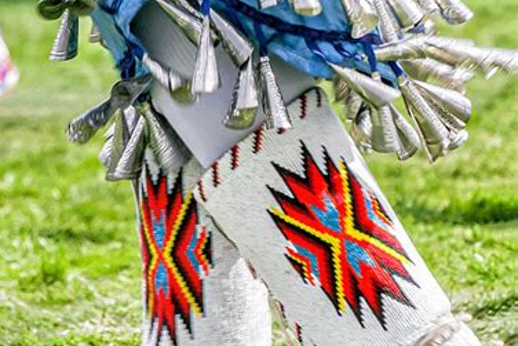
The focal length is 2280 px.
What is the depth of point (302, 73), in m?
2.197
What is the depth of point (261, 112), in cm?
217.9
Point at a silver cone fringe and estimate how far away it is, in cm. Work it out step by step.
Pixel: (205, 62)
Edge pixels: (204, 93), (207, 15)
Size in pixels = √((207 − 204)² + (93 − 15)²) = 78 px
Actual size ≈ 7.2 cm
Depth = focal length × actual size / size in pixels = 2280 × 7.2 / 78 = 210.5 cm
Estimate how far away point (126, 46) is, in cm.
224.7
